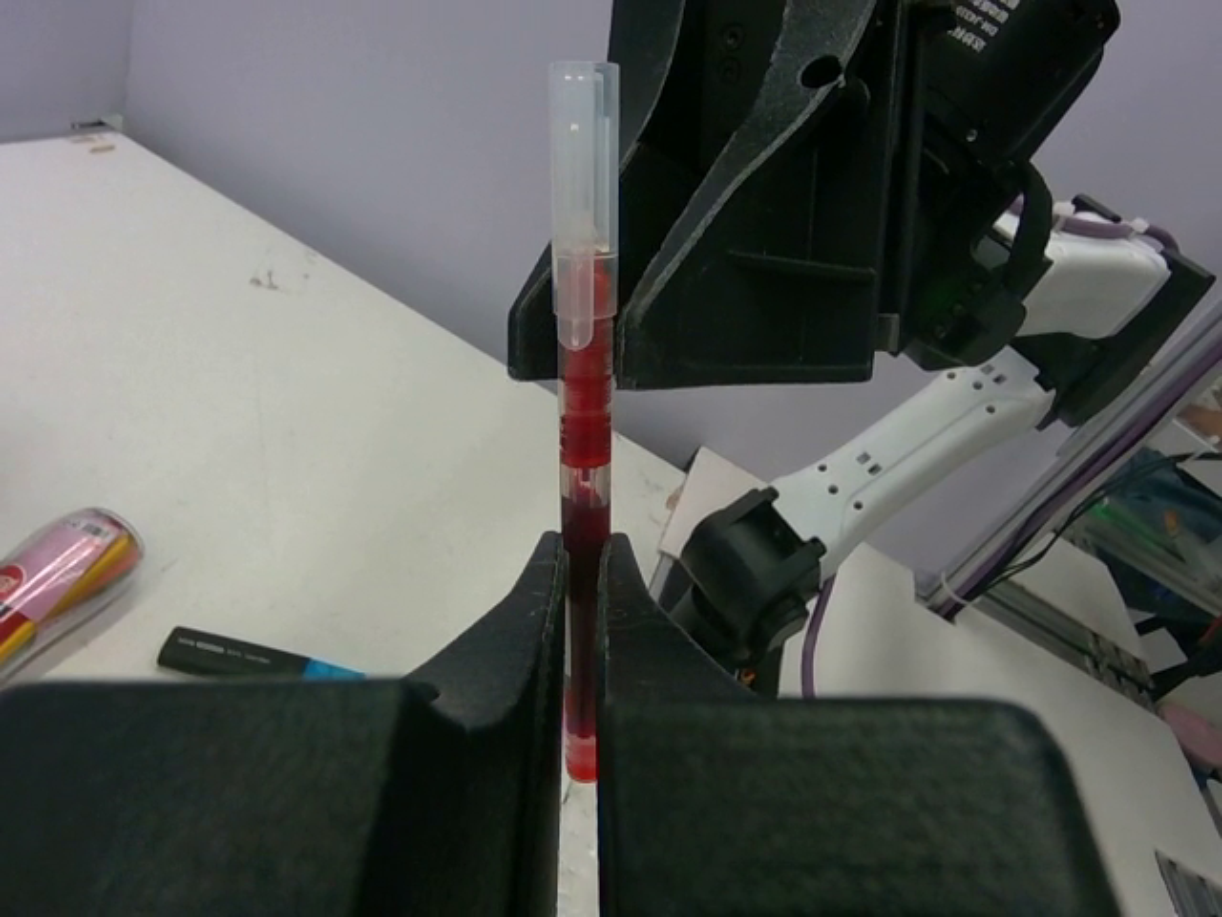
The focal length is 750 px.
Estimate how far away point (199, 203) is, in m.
0.734
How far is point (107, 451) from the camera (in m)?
0.476
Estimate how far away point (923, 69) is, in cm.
17.5
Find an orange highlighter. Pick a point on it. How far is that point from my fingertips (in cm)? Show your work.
Where the fingertips would meet: pixel (581, 587), depth ~ 14.8 cm
Orange highlighter: pixel (73, 564), depth ~ 36.7 cm
Forward = object depth - fingertip depth = 36.7 - 14.8 = 21.9 cm
Right of the fingertips ~ -26.6 cm
Down from the fingertips ~ 2.6 cm
Distance = sqrt(forward**2 + right**2 + down**2) = sqrt(21.9**2 + (-26.6)**2 + 2.6**2) = 34.6 cm
